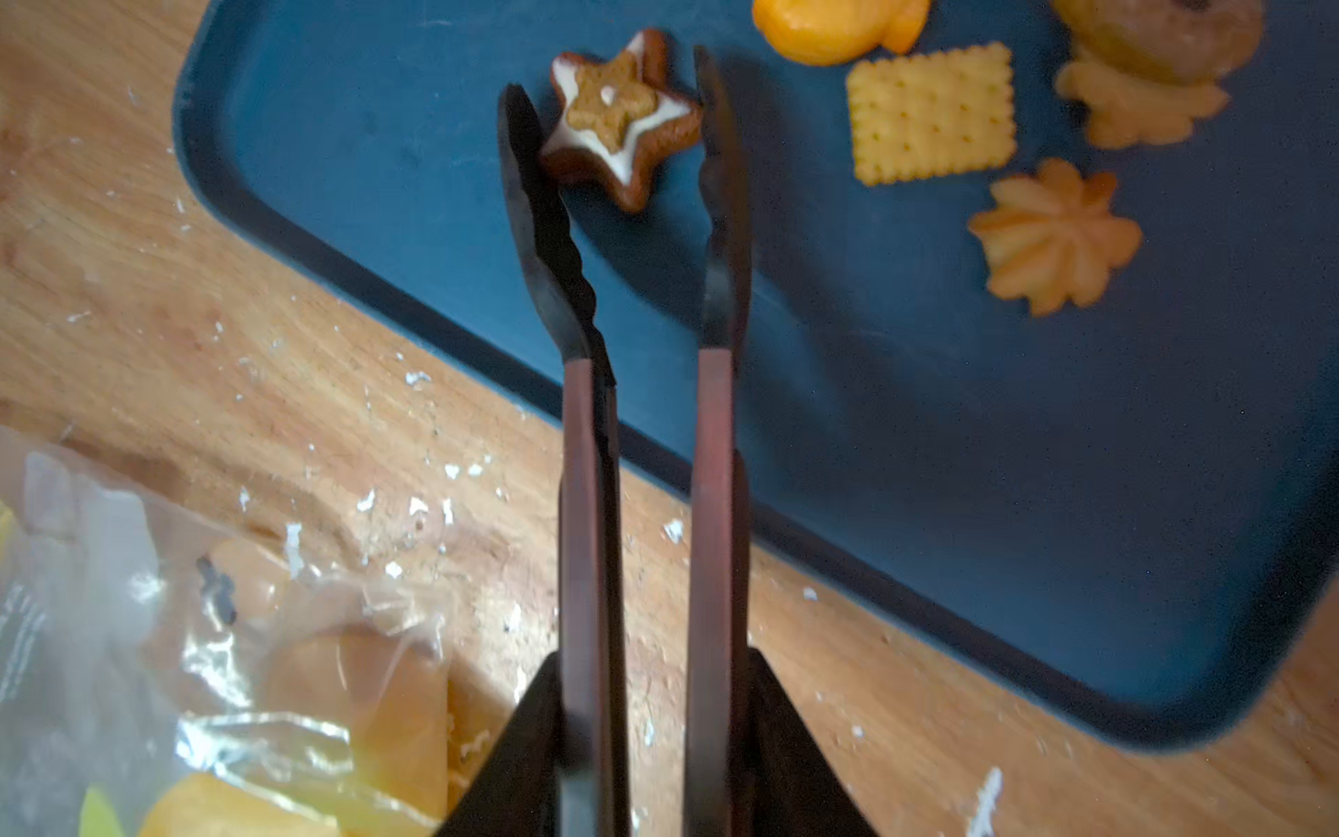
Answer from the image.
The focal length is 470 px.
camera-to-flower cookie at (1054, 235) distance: 14 cm
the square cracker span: 5 cm
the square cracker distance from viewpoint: 14 cm
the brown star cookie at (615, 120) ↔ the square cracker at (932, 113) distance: 10 cm
